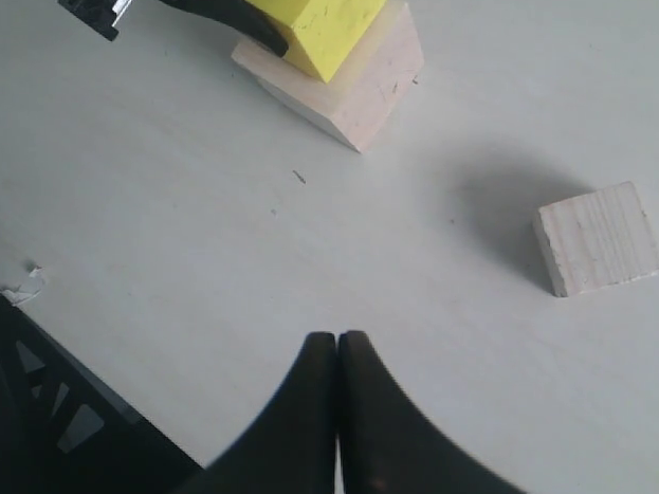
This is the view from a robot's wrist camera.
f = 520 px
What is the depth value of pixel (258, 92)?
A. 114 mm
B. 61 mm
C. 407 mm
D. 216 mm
C
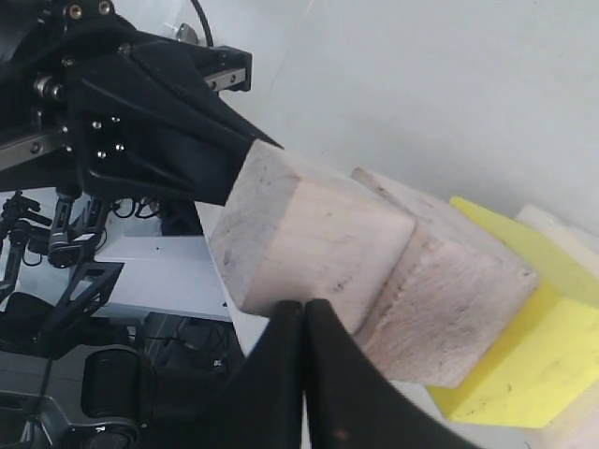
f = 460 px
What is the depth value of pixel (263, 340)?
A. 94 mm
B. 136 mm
A
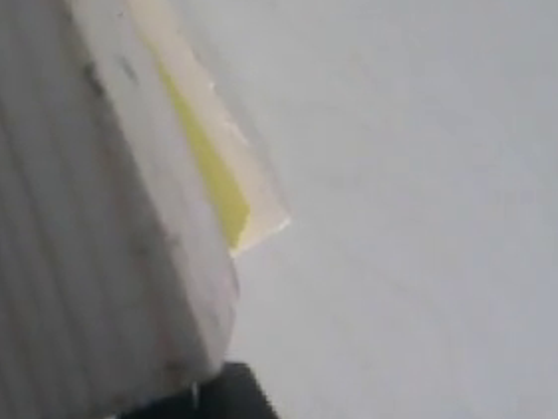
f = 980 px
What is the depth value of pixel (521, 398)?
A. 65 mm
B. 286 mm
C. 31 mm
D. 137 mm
B
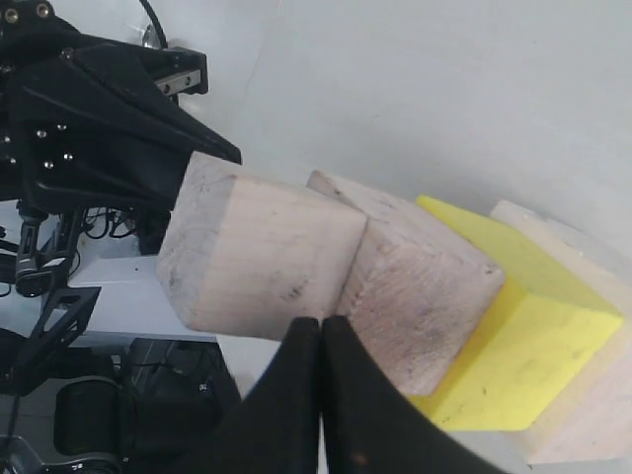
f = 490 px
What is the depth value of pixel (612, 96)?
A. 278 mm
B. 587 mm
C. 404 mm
A
